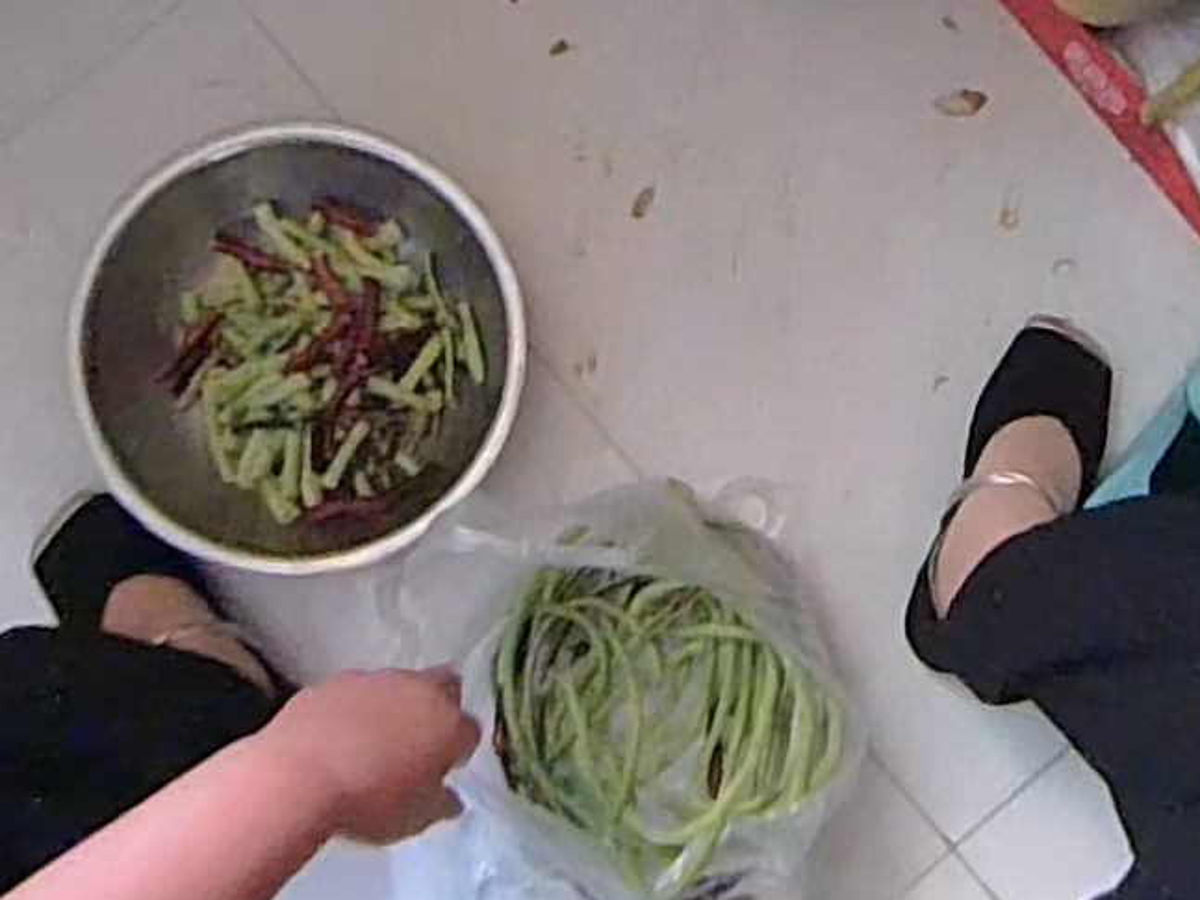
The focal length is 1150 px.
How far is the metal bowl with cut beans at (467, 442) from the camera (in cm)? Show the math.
Opposite edges: (68, 348), (528, 348)
Physical span ≈ 29.7 cm
Apparent span = 528 - 68 = 460 px
Depth = focal length · physical span / apparent span = 1150 · 29.7 / 460 = 74.2 cm
